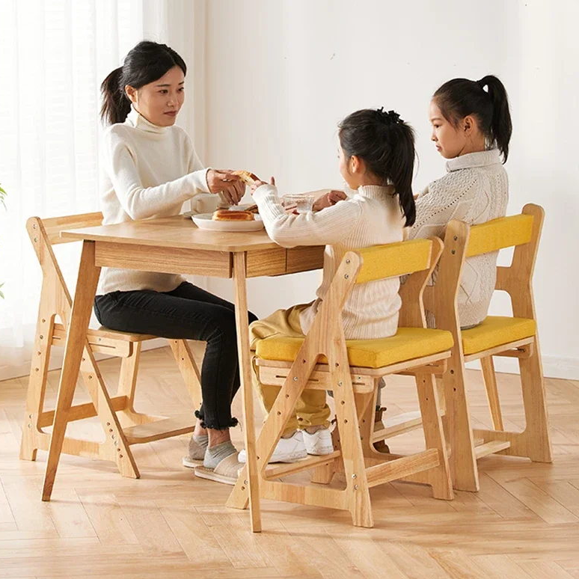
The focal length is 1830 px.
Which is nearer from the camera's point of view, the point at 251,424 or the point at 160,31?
the point at 251,424

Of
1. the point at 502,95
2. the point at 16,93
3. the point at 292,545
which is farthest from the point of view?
the point at 16,93

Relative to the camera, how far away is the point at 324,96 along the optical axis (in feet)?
25.3

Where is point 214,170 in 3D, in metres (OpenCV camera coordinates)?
(-0.20, -0.32, 4.86)

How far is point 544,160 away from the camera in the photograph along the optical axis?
7.07 m

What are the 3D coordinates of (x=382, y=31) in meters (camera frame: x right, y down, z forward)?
(0.38, -1.05, 7.41)

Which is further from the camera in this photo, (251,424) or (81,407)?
(81,407)

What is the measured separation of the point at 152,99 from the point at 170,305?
2.14ft

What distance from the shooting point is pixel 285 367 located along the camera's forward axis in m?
4.54

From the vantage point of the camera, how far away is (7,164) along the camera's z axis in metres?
6.98

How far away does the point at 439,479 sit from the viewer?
4.80m

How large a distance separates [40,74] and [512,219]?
2609 mm

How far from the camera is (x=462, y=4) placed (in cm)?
714

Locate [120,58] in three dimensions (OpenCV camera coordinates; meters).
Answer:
(-0.71, -0.97, 7.65)

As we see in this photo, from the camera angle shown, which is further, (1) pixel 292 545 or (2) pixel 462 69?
(2) pixel 462 69

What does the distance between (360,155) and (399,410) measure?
208cm

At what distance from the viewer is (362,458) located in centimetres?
436

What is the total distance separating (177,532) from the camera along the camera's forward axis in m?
4.42

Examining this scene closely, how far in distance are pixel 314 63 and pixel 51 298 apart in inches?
109

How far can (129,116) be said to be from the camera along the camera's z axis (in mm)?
5475

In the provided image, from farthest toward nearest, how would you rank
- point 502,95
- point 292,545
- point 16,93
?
point 16,93 > point 502,95 > point 292,545

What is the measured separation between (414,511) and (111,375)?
2.83m

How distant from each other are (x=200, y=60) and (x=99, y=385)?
3293 mm
